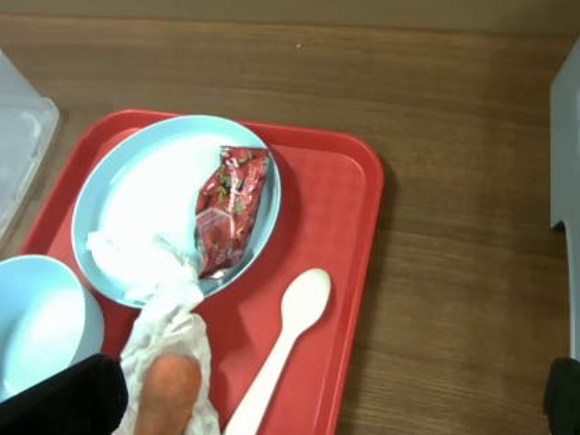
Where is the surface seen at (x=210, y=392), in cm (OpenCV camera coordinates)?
(-5.7, 12.8, 33.8)

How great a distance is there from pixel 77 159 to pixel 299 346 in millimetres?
283

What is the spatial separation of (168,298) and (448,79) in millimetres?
320

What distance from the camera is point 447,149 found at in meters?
0.391

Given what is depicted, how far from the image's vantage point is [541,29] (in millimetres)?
422

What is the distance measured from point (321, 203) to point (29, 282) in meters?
0.243

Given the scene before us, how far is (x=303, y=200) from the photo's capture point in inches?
15.44

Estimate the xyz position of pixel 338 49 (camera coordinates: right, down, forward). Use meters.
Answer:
(0.052, -0.176, 0.467)

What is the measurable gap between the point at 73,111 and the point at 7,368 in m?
0.259

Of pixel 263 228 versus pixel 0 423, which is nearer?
pixel 0 423

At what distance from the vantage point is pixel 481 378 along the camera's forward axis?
306mm

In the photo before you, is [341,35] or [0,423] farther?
[341,35]

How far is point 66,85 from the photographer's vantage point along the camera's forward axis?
0.515m

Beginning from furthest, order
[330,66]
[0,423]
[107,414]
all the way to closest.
[330,66]
[107,414]
[0,423]

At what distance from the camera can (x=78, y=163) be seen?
0.451 meters

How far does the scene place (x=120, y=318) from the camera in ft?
1.244

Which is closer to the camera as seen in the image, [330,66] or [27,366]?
[27,366]

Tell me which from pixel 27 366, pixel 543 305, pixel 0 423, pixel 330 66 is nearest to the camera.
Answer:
pixel 0 423

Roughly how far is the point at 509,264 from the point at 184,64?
384mm

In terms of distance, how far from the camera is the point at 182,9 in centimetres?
51.6

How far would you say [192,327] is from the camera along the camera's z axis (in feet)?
1.087

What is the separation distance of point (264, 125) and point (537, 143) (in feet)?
0.800

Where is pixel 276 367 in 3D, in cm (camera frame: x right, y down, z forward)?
(-0.9, 10.9, 33.1)
